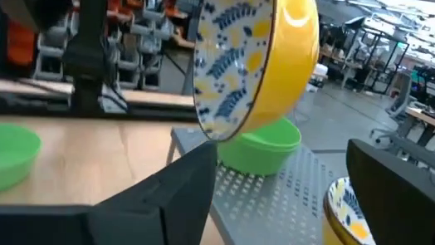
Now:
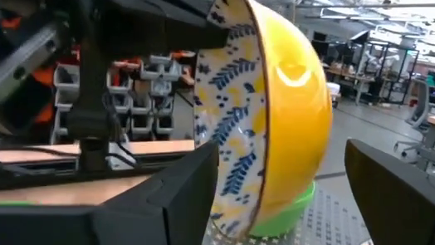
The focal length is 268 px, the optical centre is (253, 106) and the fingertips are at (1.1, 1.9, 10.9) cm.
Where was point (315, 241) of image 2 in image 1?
[293, 198]
